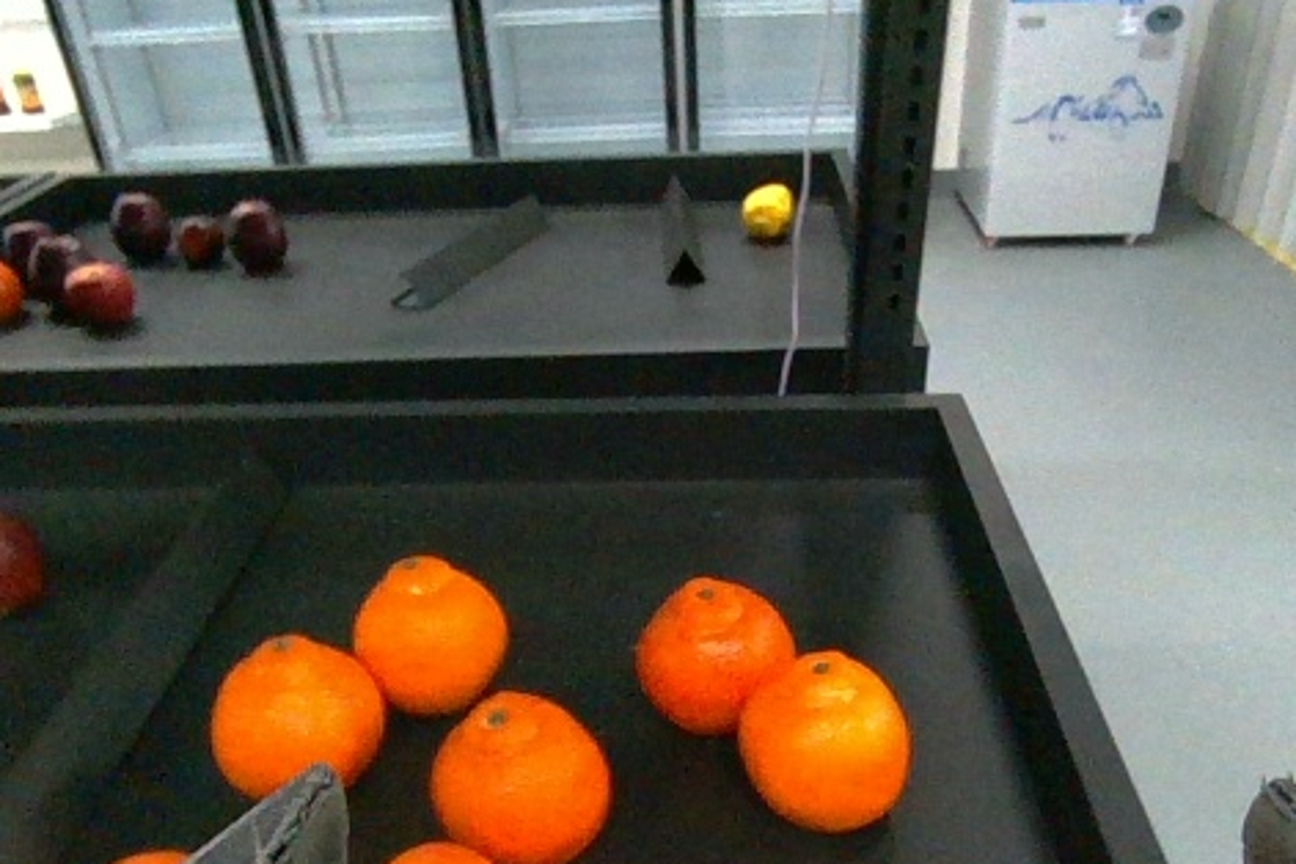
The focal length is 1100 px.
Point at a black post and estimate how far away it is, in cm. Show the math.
Position in the image: (895, 141)
Endpoints: (859, 140), (933, 144)
Apparent size = √((933 - 859)² + (144 - 140)²) = 74 px
Physical size ≈ 5.8 cm
Distance from the camera = focal length × physical size / apparent size = 1100 × 5.8 / 74 = 86.2 cm
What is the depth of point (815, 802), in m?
0.595
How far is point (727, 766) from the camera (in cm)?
67.8
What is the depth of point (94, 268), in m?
1.230
